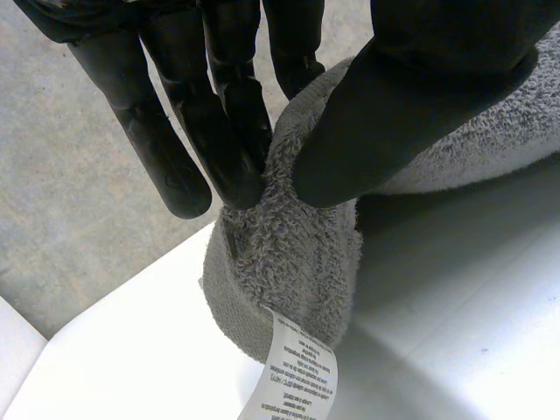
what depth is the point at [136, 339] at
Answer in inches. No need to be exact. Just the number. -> 17
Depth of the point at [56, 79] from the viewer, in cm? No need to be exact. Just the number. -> 56
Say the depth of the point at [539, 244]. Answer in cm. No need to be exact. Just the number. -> 20
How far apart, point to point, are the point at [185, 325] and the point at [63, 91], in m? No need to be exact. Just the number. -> 0.45
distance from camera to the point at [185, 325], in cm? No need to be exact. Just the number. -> 39
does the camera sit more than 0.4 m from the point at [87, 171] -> yes
